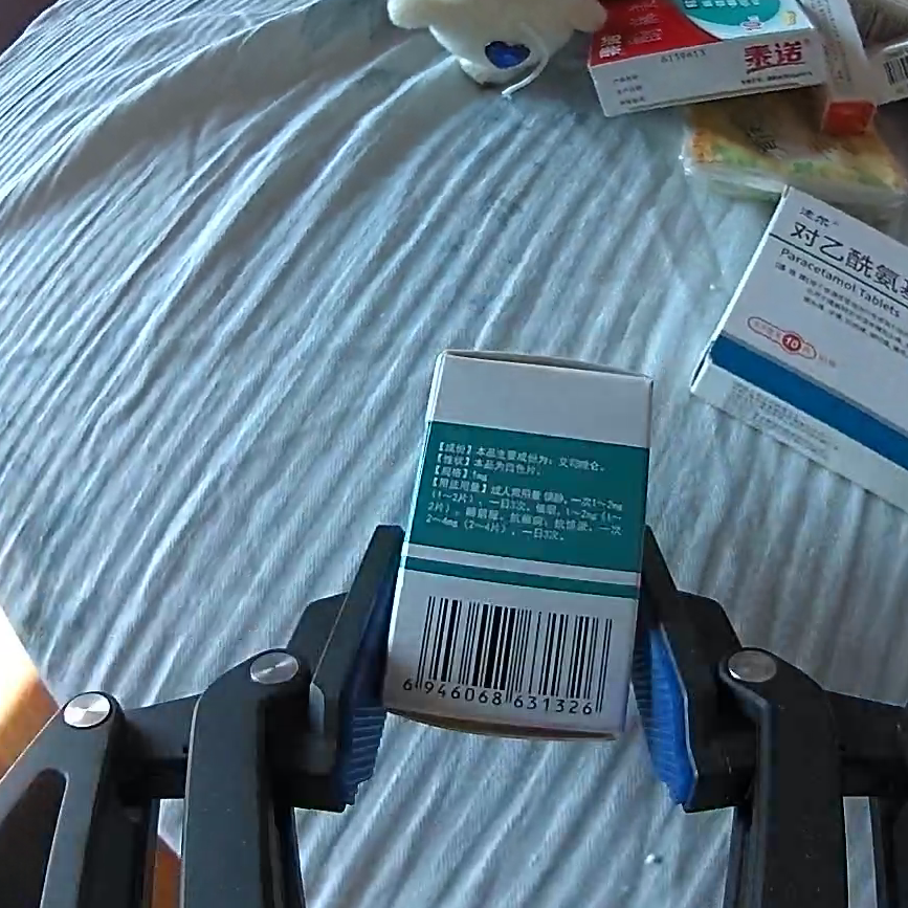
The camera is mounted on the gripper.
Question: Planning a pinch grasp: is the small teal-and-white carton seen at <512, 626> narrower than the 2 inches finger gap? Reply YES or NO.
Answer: YES

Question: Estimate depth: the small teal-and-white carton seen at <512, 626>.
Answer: It's 3.3 inches away.

